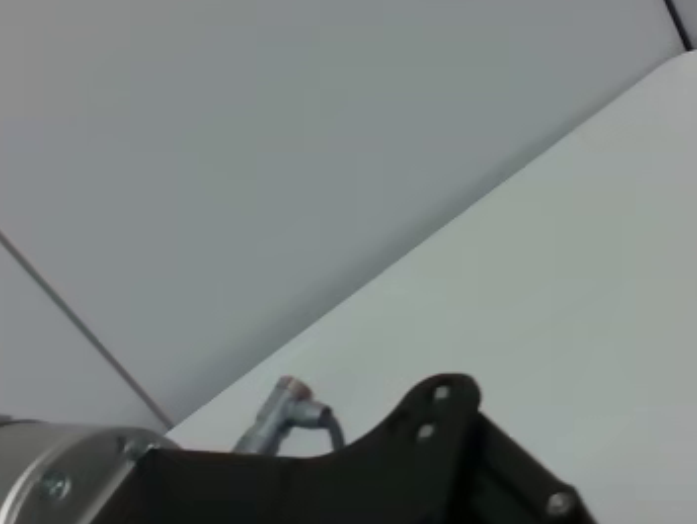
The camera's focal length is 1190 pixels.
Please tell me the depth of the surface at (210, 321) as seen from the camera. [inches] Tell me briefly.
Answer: Depth: 27.9 inches.
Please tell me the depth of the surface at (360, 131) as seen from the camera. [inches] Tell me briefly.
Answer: Depth: 27.4 inches.
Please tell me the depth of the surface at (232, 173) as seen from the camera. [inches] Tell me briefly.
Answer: Depth: 26.6 inches.
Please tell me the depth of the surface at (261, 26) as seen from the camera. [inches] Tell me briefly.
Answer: Depth: 25.6 inches.
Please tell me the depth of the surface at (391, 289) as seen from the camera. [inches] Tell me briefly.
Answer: Depth: 27.4 inches.
